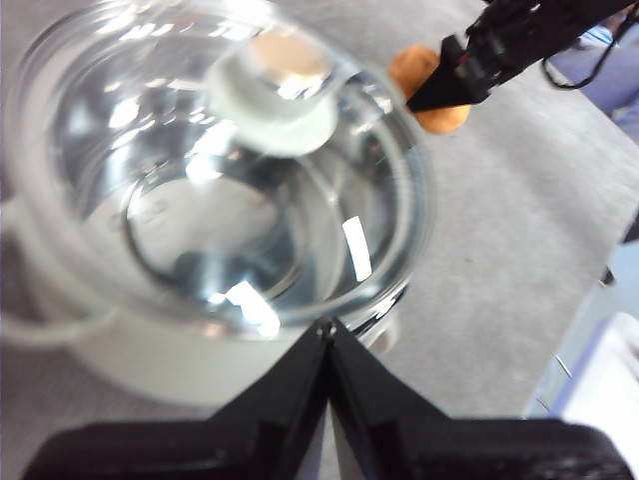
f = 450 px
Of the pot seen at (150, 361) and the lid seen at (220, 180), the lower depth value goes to the pot.
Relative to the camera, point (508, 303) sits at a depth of 467 mm.
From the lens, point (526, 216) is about 552 mm away.
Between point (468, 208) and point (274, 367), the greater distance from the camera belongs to point (468, 208).
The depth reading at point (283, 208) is 383 mm.
